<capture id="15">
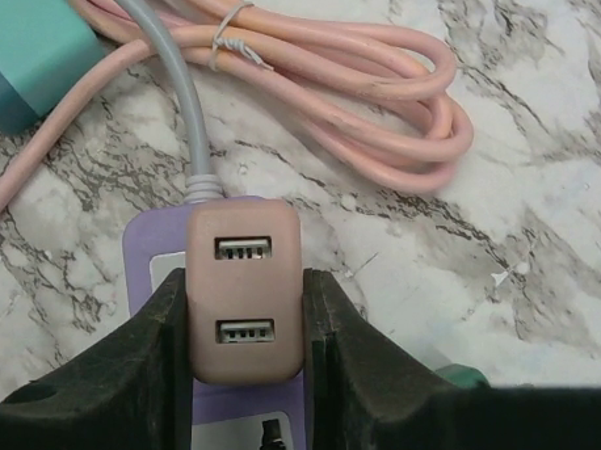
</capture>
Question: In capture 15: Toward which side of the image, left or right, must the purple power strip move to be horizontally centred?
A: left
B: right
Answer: B

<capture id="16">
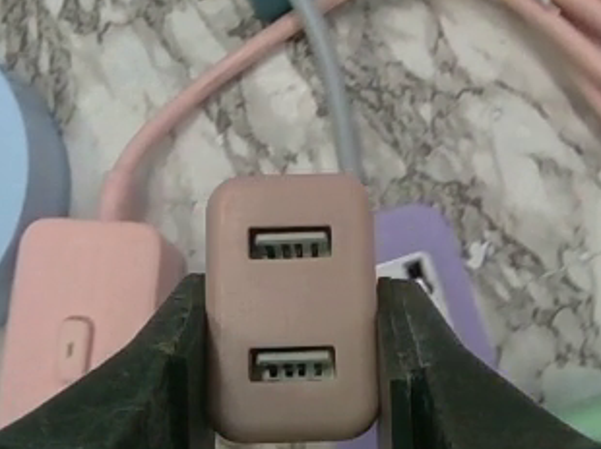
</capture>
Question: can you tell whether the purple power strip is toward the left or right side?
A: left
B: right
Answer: B

